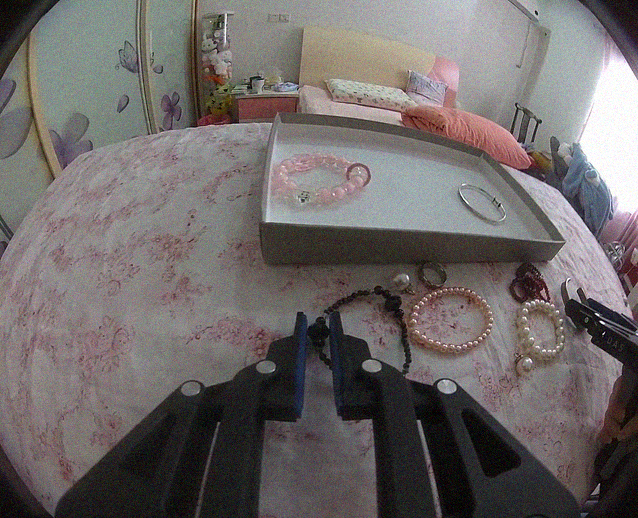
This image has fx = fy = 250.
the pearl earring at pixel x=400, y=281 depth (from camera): 14.8 cm
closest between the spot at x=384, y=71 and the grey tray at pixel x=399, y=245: The grey tray at pixel x=399, y=245
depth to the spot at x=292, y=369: 7.5 cm
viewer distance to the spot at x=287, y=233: 13.3 cm
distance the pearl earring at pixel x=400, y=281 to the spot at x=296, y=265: 6.6 cm
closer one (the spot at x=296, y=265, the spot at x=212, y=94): The spot at x=296, y=265
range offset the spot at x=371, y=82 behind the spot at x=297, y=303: 151.5 cm
